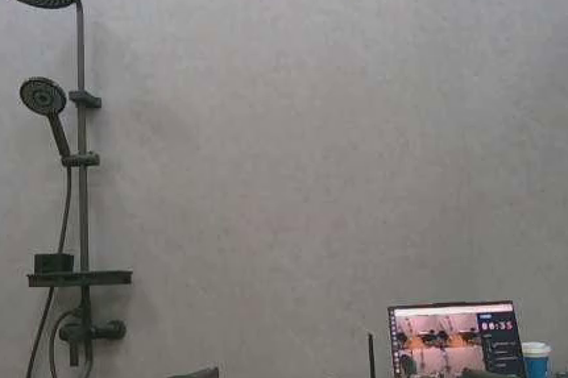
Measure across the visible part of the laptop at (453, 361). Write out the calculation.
Real span: about 34.0 cm
Edges: (393, 366), (521, 356)
Span in pixels = sqrt((521 - 393)^2 + (366 - 356)^2) = 128 px
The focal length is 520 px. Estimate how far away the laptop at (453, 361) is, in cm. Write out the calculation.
Distance = focal length * real span / span in pixels = 520 * 34.0 / 128 = 138.1 cm
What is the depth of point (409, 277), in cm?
159.3
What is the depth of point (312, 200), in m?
1.607
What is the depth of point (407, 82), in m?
1.613
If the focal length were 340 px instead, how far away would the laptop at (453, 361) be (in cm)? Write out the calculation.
Distance = focal length * real span / span in pixels = 340 * 34.0 / 128 = 90.3 cm
